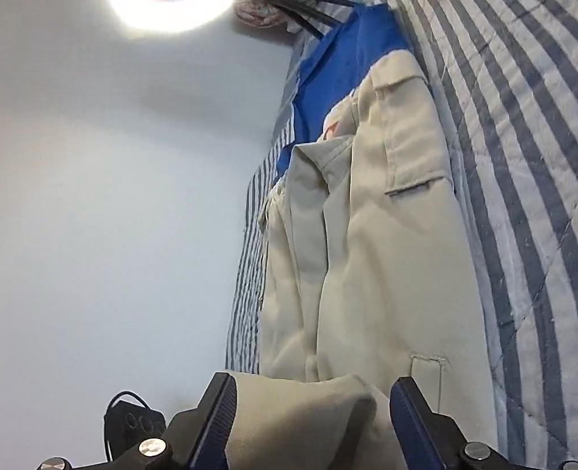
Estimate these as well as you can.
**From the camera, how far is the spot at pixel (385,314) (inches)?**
Somewhere near 7.8 inches.

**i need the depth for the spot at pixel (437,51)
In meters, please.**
About 0.254 meters from the camera.

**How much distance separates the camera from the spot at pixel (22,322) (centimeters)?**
51.1 centimeters from the camera.

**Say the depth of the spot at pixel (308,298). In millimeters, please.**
It's about 299 millimeters away.

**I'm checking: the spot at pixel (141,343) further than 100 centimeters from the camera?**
nope

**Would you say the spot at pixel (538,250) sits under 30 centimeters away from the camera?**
yep

